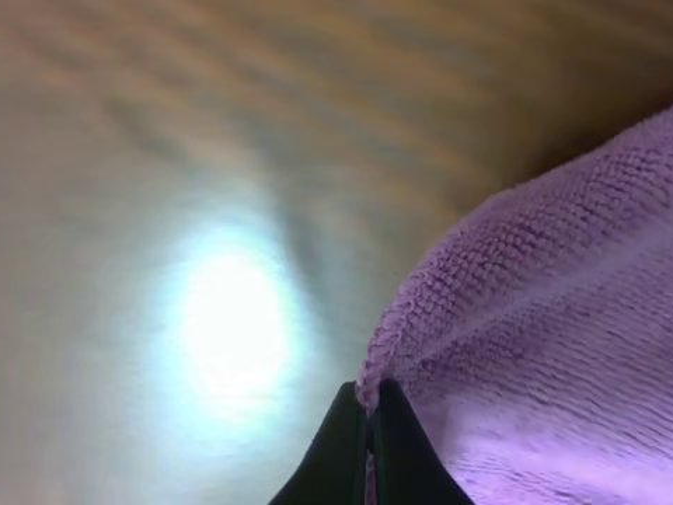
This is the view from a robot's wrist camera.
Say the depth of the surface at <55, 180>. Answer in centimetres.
About 15.9 centimetres from the camera.
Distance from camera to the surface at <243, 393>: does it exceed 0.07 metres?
yes
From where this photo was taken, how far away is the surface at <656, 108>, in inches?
4.5 inches from the camera.
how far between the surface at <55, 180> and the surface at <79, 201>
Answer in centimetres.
Approximately 1.1 centimetres.
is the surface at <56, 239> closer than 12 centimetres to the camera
no
